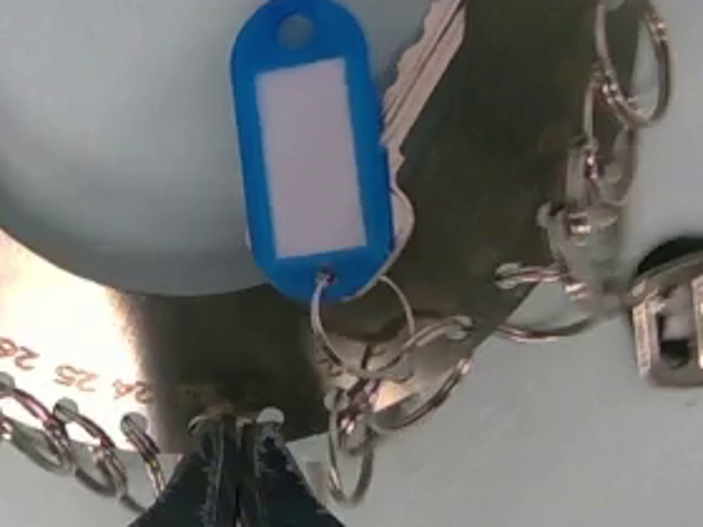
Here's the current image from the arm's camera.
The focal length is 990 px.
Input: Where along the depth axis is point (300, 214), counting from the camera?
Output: 158mm
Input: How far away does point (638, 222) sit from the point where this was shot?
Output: 176mm
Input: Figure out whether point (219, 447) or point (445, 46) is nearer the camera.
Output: point (219, 447)
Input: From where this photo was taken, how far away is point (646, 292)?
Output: 179mm
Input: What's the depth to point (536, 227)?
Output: 169mm
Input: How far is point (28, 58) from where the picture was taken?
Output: 158mm
